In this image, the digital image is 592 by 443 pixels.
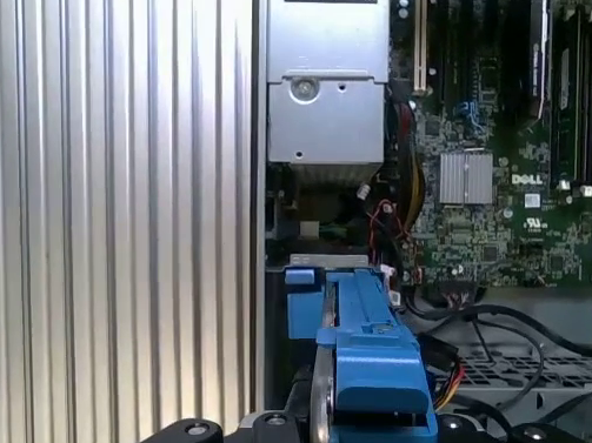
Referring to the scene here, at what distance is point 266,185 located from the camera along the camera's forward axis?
262 millimetres

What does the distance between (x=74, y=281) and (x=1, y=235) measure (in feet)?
0.27

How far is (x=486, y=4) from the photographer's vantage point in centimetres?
39.4

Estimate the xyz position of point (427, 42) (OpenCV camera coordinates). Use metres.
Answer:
(0.111, -0.150, 0.394)

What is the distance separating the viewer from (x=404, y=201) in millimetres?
340

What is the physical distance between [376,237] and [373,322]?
224 mm

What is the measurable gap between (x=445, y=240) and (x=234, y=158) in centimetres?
19.9

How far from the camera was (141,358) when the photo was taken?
422 mm

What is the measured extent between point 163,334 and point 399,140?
0.27 m

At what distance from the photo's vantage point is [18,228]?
43.5 centimetres

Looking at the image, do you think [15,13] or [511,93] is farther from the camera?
[15,13]

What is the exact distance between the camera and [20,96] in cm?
44.3

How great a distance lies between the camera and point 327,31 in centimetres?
25.6

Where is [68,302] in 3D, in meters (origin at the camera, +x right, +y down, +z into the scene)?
(-0.209, 0.075, 0.434)

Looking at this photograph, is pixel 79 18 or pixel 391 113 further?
pixel 79 18

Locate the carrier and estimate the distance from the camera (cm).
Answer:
(371, 363), 9.9 cm

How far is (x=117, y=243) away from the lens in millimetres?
428

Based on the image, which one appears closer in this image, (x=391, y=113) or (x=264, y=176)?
(x=264, y=176)
